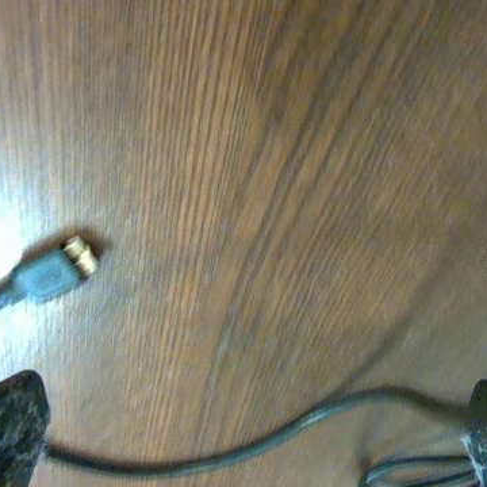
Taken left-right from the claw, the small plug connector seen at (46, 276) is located 2.9 inches to the left.
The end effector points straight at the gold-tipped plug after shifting 2.5 inches to the left and 0.2 inches up.
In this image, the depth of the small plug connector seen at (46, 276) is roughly 5.8 inches.
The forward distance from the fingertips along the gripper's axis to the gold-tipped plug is 2.4 inches.
